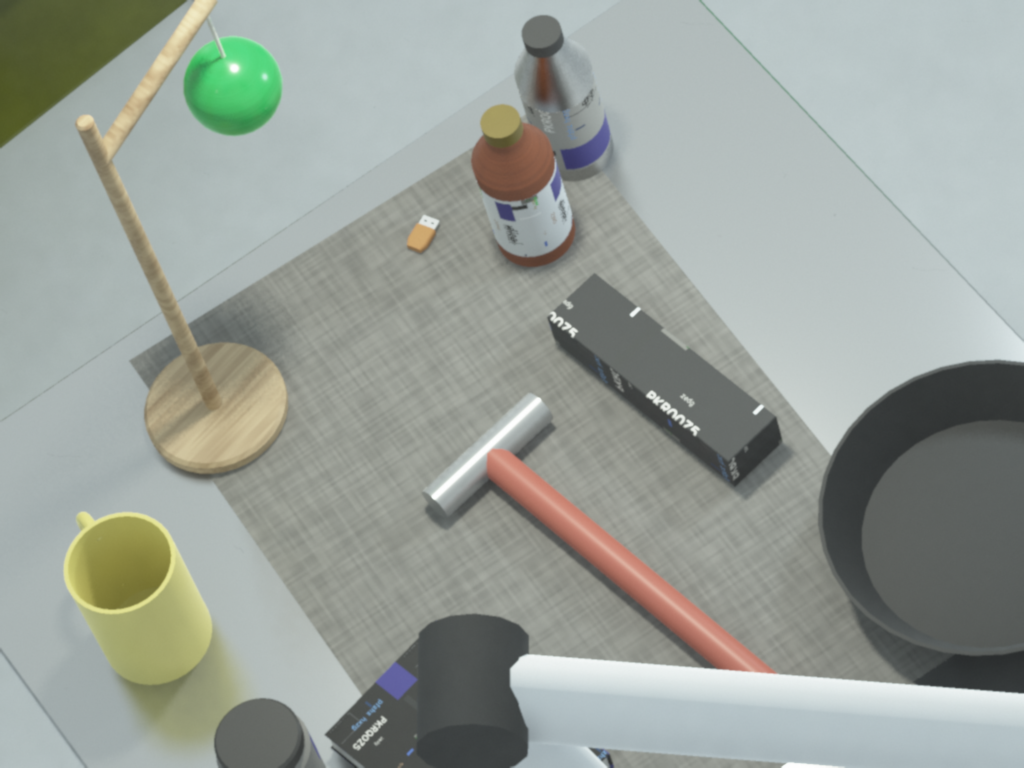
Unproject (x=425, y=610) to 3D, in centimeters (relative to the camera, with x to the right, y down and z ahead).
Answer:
(-6.3, 16.5, 324.7)

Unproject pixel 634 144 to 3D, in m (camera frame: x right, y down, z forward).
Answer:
(0.094, -0.184, 3.424)

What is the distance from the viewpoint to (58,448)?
3.38 m

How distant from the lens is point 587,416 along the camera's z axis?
3.31m

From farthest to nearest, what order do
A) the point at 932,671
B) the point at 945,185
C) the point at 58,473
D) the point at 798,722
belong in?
1. the point at 945,185
2. the point at 58,473
3. the point at 932,671
4. the point at 798,722

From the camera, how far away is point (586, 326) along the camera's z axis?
330.2 centimetres

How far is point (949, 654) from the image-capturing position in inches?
124.16

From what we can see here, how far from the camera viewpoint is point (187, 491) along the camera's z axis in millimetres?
3336

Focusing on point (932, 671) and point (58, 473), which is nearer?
point (932, 671)

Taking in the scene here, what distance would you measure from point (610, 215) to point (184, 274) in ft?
3.46

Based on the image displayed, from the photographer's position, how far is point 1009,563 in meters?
3.18

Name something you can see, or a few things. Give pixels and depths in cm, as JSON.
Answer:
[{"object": "box", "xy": [665, 379], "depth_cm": 326.7}, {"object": "mug", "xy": [137, 597], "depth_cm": 329.2}]

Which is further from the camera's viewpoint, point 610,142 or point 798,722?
point 610,142

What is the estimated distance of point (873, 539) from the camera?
3207mm

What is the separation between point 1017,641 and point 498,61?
143.3 cm

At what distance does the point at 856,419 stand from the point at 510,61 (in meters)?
1.29

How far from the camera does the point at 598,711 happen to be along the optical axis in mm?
2554

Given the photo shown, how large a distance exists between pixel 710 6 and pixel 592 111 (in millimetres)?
1087
